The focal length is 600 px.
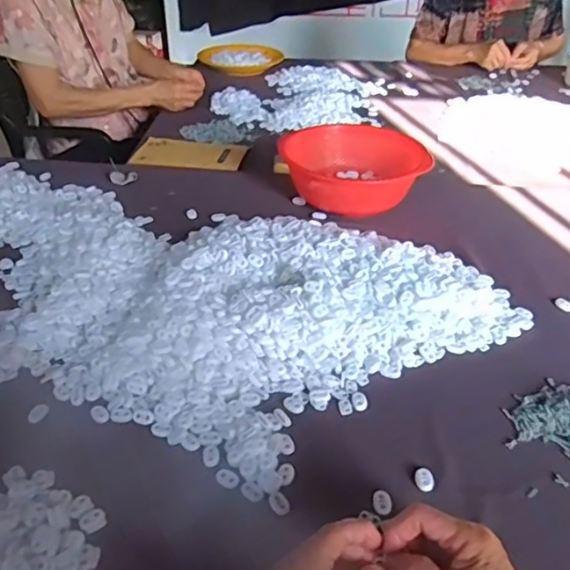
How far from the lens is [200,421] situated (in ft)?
1.99

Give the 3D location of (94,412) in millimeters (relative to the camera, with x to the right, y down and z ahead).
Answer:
(-198, 132, 620)

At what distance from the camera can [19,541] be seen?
1.596 feet

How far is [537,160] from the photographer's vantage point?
1.25 metres

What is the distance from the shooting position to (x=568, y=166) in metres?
1.23

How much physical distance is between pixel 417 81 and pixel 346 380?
1.28 metres

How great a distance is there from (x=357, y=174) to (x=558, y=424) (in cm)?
59.9

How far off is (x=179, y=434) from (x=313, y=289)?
0.23 m

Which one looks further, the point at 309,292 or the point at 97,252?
the point at 97,252

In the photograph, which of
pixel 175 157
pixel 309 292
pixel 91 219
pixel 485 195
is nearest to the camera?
pixel 309 292

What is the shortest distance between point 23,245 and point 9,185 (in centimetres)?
17.4

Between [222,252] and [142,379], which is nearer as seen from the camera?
[142,379]

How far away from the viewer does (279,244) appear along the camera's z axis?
0.81 meters

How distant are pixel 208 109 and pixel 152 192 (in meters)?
0.50

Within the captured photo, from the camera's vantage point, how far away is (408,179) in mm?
986

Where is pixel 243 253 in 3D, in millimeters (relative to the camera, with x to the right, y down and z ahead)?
(-55, -41, 791)

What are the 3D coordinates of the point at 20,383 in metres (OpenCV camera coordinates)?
(-0.291, 0.109, 0.655)

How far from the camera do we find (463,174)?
3.852ft

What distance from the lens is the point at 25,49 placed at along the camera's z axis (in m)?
1.33

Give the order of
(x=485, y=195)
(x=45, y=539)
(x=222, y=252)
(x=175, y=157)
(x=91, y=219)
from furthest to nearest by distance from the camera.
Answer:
(x=175, y=157) > (x=485, y=195) > (x=91, y=219) > (x=222, y=252) > (x=45, y=539)

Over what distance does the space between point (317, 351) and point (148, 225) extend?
39.5cm

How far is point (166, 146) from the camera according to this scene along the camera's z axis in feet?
4.05
